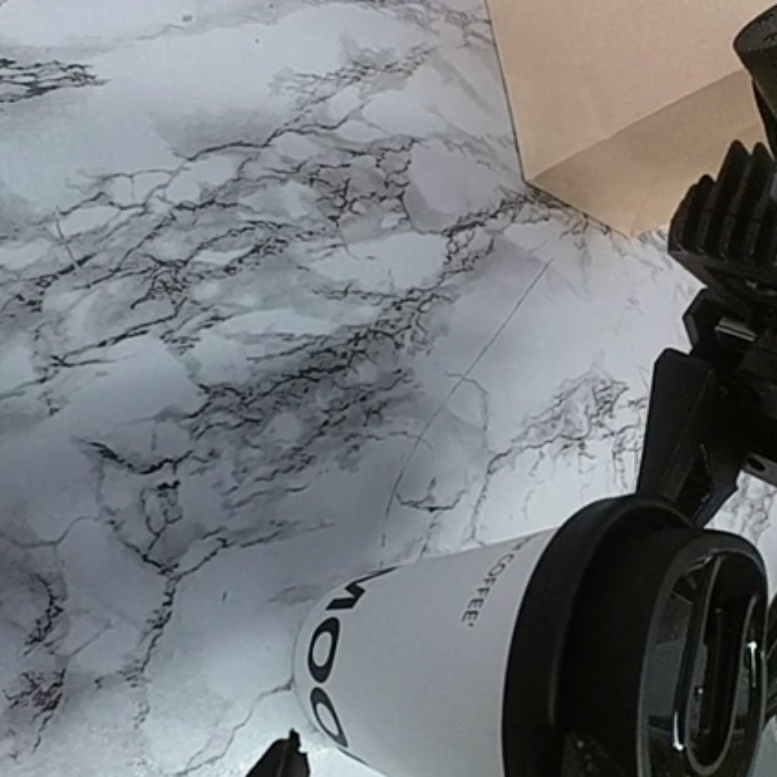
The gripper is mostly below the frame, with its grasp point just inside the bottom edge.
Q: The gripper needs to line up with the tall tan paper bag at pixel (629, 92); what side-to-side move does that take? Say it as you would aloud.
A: right: ten centimetres
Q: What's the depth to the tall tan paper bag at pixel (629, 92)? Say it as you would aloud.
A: twenty-seven centimetres
